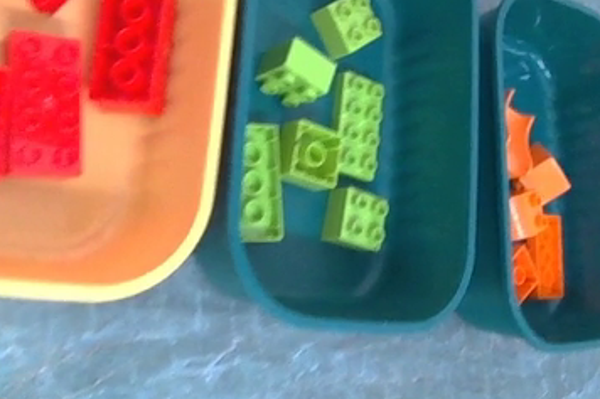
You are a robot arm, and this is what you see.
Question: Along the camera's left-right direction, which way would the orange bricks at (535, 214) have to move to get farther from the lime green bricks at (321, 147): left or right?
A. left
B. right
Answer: B

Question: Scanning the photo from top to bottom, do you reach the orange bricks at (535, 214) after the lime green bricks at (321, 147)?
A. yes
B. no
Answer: A

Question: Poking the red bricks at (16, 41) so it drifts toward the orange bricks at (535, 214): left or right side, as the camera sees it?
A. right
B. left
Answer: B

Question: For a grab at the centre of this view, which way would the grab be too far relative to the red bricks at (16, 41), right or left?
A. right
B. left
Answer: A

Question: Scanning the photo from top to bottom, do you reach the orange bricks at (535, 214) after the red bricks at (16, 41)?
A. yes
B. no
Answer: A

